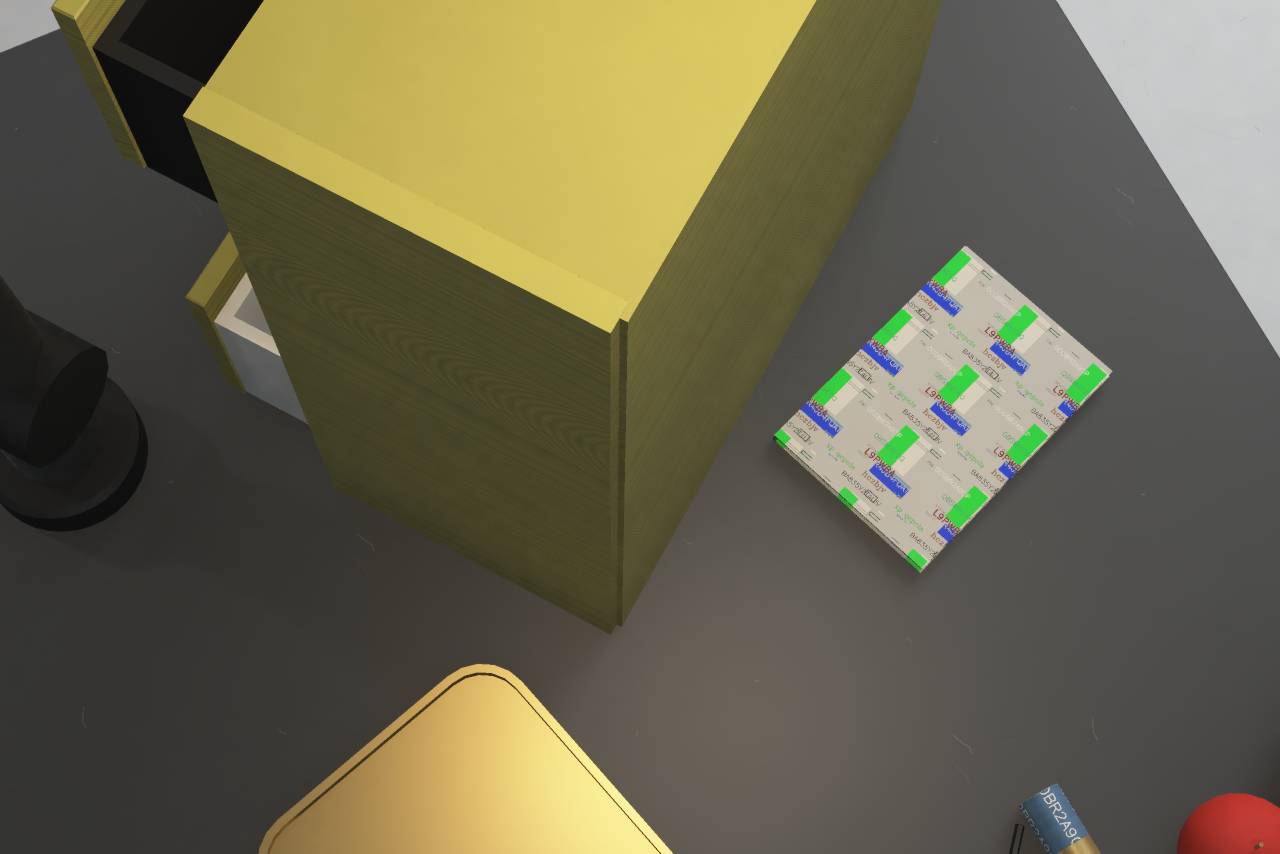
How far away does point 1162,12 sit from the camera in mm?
2127

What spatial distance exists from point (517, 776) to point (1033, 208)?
0.486 meters

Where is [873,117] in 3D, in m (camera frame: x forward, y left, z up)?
(1.219, -0.133, 0.177)

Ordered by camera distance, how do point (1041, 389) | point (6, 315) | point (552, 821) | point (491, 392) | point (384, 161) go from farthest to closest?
point (1041, 389) > point (552, 821) > point (6, 315) > point (491, 392) > point (384, 161)

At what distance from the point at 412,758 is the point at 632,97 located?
1.725 feet

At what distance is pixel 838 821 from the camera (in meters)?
1.232

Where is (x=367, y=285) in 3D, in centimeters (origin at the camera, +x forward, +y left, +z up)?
(90.9, 11.6, 6.0)

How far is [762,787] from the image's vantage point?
123.8 cm

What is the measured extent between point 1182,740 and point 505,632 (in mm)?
403

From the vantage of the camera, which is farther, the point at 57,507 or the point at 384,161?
the point at 57,507

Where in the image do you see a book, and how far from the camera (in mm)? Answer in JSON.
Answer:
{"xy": [942, 407], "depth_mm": 1306}

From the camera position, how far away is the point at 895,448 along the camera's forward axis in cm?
129.7

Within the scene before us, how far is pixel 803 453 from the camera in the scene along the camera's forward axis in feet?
4.248

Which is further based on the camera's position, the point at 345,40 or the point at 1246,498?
the point at 1246,498

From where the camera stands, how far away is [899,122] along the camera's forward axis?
1.359 m

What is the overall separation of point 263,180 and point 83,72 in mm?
124

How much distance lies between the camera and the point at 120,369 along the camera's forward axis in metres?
1.317

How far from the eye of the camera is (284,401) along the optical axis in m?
1.272
